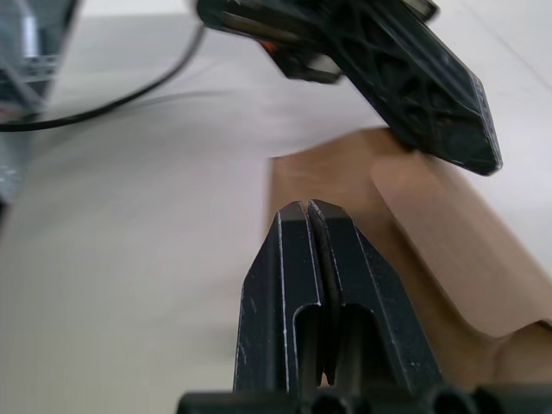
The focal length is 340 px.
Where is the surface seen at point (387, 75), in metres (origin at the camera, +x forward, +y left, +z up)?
(0.113, -0.037, 0.044)

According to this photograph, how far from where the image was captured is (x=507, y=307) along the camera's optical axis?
0.272ft

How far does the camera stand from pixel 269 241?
0.074 meters

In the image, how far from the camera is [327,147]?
12.7cm

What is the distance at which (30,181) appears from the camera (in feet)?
0.630

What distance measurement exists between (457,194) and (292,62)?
0.078 metres

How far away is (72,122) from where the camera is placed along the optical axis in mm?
219

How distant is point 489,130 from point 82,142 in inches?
8.56

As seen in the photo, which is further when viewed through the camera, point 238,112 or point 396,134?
point 238,112

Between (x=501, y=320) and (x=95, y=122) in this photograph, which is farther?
(x=95, y=122)

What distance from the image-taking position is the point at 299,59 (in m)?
0.132

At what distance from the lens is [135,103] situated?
0.232 metres

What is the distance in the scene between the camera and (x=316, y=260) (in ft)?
0.224

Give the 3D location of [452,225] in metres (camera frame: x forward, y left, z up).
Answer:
(0.098, -0.051, -0.005)

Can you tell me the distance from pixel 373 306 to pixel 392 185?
58mm

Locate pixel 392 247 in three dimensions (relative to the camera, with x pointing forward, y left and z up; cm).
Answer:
(9.9, -3.3, -1.2)

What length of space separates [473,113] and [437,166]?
0.019m

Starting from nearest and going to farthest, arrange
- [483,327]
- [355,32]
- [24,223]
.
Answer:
[483,327]
[355,32]
[24,223]

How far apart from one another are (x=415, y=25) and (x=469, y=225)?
0.209 ft

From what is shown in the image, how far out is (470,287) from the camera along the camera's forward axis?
86mm

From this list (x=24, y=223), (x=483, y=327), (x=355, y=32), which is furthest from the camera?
(x=24, y=223)

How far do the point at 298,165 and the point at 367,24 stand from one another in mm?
52

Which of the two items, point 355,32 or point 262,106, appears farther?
point 262,106
